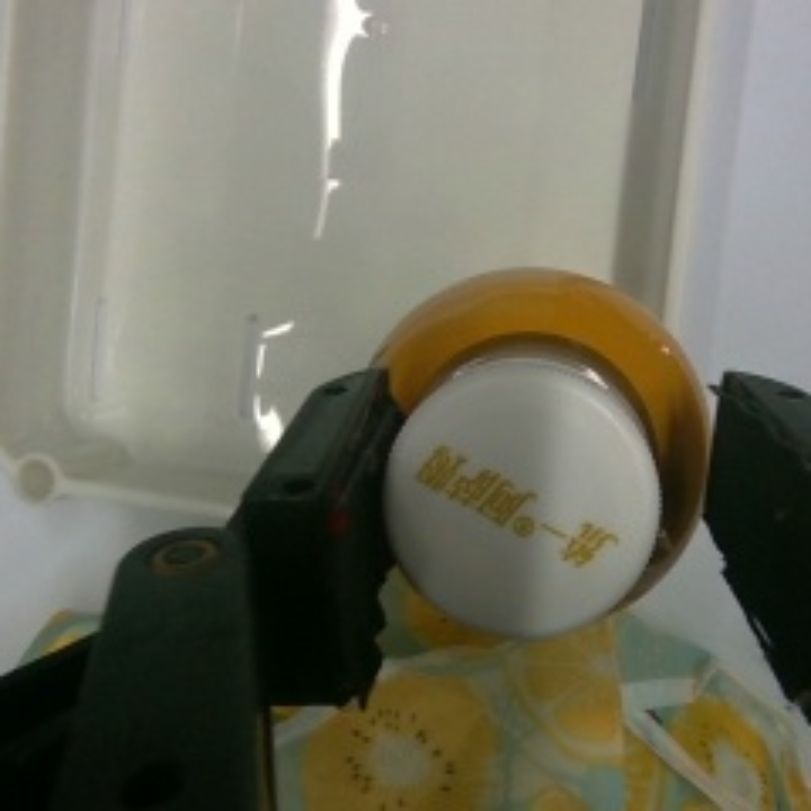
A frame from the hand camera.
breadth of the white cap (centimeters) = 3.2
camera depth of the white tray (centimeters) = 24.3
